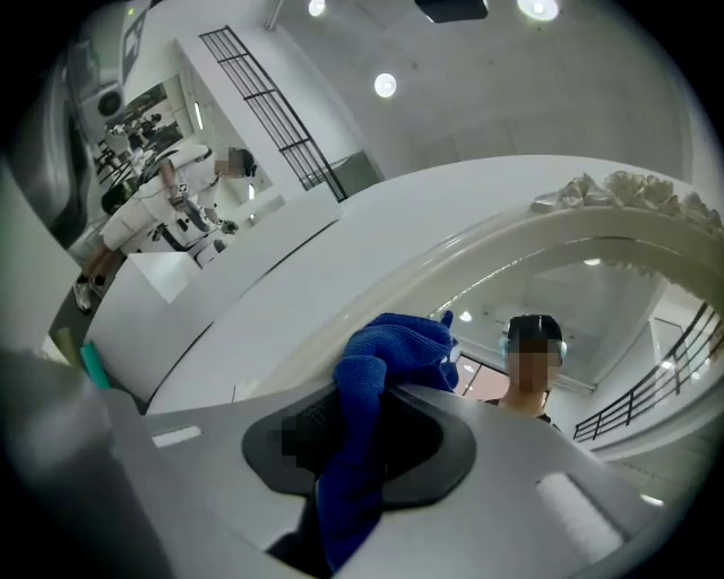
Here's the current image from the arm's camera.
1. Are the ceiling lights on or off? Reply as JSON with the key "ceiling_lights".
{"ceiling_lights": "on"}
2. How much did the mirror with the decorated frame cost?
The photo can't show what the mirror cost, so I can't tell.
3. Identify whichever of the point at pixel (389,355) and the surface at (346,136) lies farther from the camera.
The surface at (346,136).
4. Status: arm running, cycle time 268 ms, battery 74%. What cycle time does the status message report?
The status message reports a cycle time of 268 ms.
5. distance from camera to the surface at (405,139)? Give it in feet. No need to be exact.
10 ft.
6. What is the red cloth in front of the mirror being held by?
The cloth in front of the mirror is blue, not red, and it appears to be held by the gripper.
